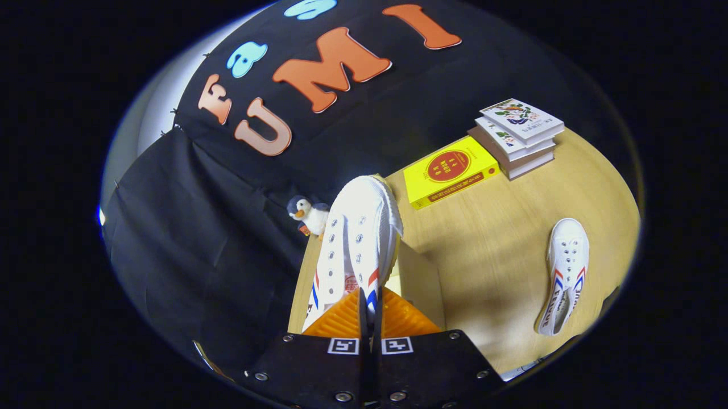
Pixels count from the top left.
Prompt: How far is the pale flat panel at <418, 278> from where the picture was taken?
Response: 0.248 m

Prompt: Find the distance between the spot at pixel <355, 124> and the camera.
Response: 0.641 m

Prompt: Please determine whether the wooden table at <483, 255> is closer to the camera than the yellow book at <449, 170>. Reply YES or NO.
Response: YES

